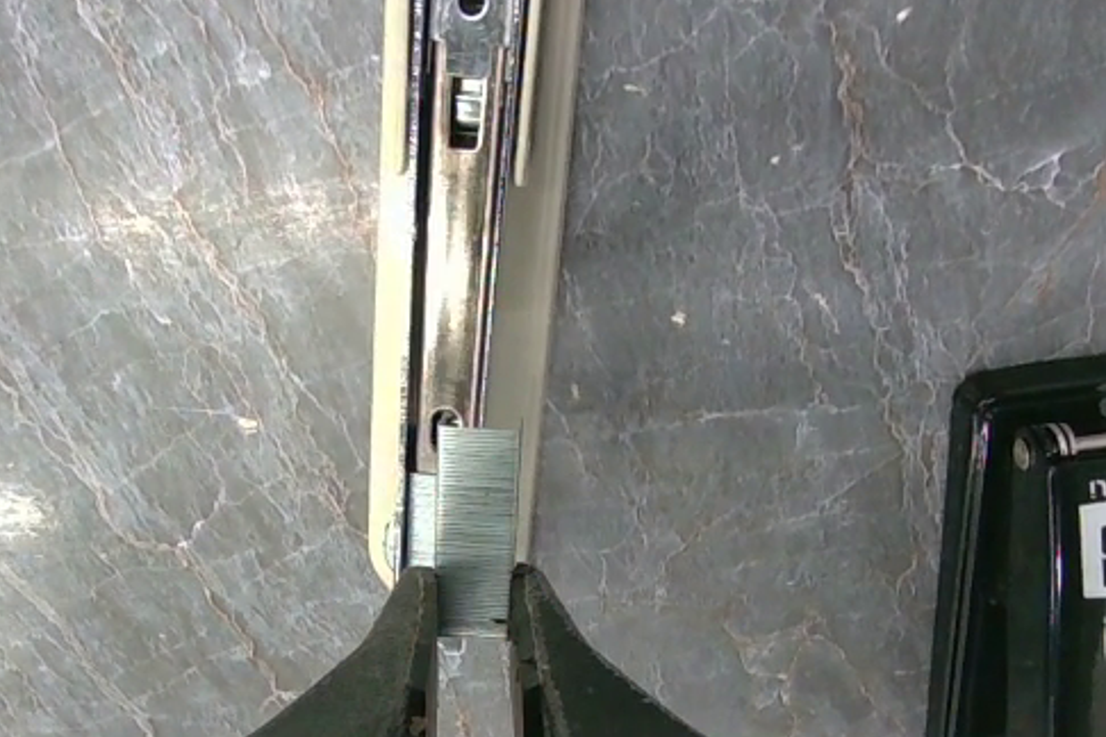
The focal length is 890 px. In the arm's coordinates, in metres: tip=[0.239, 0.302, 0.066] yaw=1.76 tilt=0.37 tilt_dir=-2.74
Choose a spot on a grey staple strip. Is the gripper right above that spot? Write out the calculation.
Grey staple strip: at (479, 528)
Where the gripper would land: (474, 587)
Offset right in the image: about 0.000 m
Offset up in the image: about 0.013 m
Image right, in the arm's axes = (cos(yaw), sin(yaw)) = (cos(1.76), sin(1.76)) = (-0.188, 0.982)
Image up, in the arm's axes = (-sin(yaw), cos(yaw)) = (-0.982, -0.188)
Move = offset right * image right + offset up * image up = 0.000 * (-0.188, 0.982) + 0.013 * (-0.982, -0.188) = (-0.013, -0.002) m
New position = tip + move = (0.239, 0.302) + (-0.013, -0.002) = (0.226, 0.300) m
Length of the move = sqrt((-0.013)^2 + (-0.002)^2) = 0.013 m
Lined up (within 0.02 m)? 0.013 < 0.02, so yes
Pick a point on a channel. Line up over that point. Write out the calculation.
Channel: at (458, 274)
Where the gripper would land: (474, 587)
Offset right in the image: about -0.004 m
Offset up in the image: about 0.047 m
Image right, in the arm's axes = (cos(yaw), sin(yaw)) = (cos(1.76), sin(1.76)) = (-0.188, 0.982)
Image up, in the arm's axes = (-sin(yaw), cos(yaw)) = (-0.982, -0.188)
Move = offset right * image right + offset up * image up = -0.004 * (-0.188, 0.982) + 0.047 * (-0.982, -0.188) = (-0.045, -0.013) m
New position = tip + move = (0.239, 0.302) + (-0.045, -0.013) = (0.194, 0.289) m
Length of the move = sqrt((-0.045)^2 + (-0.013)^2) = 0.047 m
Lined up to begin with (within 0.02 m)? 0.047 >= 0.02, so no
